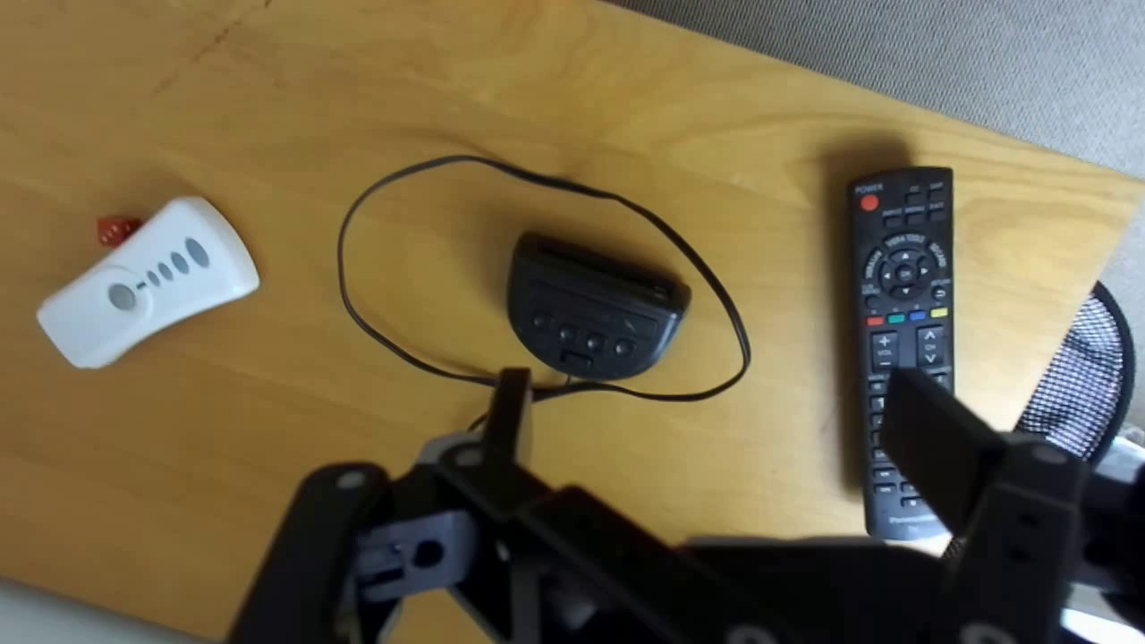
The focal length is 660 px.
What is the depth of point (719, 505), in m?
0.408
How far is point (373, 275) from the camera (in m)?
0.384
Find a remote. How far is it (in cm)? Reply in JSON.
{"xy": [906, 295], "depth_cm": 34.3}
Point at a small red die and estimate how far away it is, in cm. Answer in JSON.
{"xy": [117, 232], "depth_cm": 37.7}
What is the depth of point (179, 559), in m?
0.457
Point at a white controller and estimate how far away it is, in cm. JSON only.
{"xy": [153, 282], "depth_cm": 36.9}
